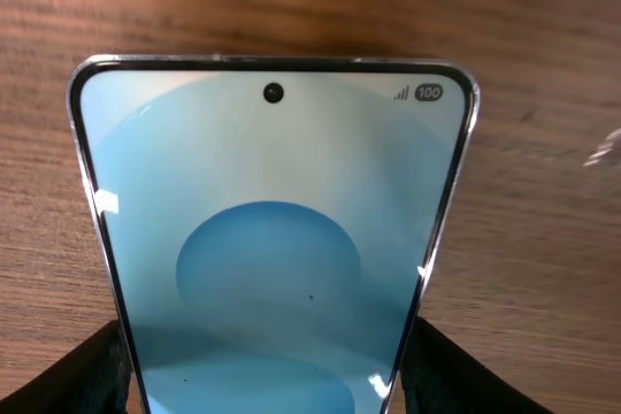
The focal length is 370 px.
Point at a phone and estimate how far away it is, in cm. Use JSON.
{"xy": [270, 165], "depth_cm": 6.6}
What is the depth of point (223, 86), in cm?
6.0
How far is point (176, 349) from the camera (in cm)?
8.5
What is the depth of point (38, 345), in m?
0.11
